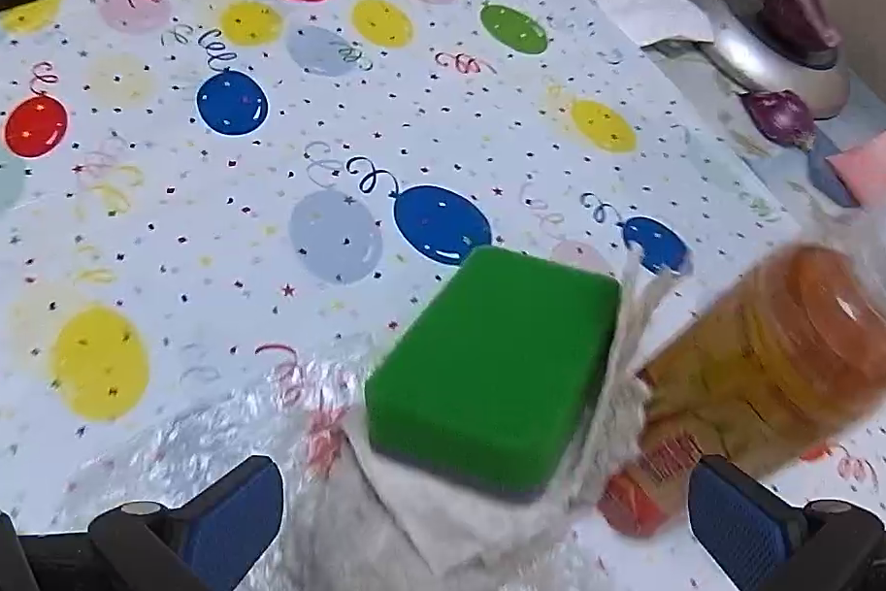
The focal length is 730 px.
How wide is the green sponge located at [485, 388] where the fingers would close on it? (Unit: millimetres) Roughly is fine. Reply in plain English.
Width-wise, the green sponge located at [485, 388] comes in at 72 millimetres.
